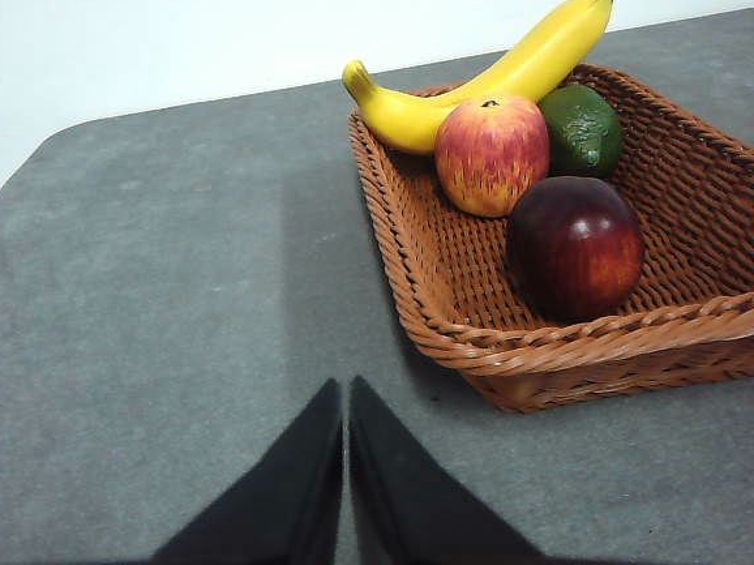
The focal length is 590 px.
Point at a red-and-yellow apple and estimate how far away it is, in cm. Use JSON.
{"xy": [492, 154], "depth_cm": 34.3}
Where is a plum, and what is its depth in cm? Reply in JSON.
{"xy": [574, 245], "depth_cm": 26.3}
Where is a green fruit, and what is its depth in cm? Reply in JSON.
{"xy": [583, 131], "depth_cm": 36.7}
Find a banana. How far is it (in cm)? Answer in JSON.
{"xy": [506, 69], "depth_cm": 40.6}
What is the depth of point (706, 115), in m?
0.487
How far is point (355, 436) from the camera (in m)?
0.106
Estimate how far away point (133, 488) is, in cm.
25.4
